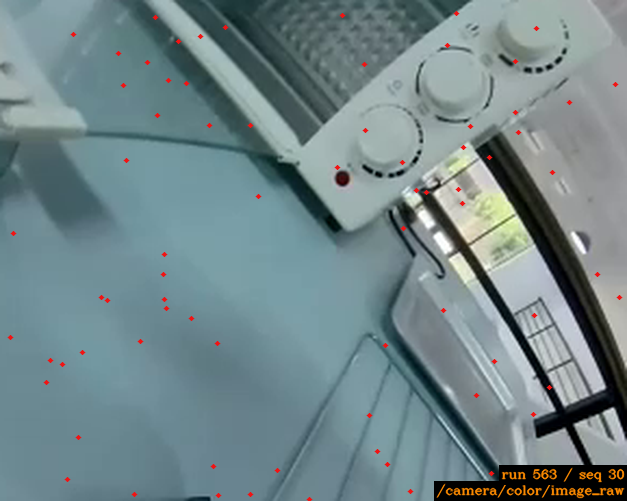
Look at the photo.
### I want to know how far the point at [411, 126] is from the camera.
Its depth is about 23.1cm.

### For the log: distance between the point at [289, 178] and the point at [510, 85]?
About 19.8cm.

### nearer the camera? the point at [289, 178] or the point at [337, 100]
It looks like the point at [289, 178] is nearer.

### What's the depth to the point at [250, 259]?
That's 20.5cm.

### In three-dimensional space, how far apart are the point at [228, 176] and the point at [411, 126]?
~13.4cm

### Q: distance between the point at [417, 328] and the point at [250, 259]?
20.1cm

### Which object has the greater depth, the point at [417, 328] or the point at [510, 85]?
It's the point at [417, 328].

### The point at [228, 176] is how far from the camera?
Approximately 24.5cm.

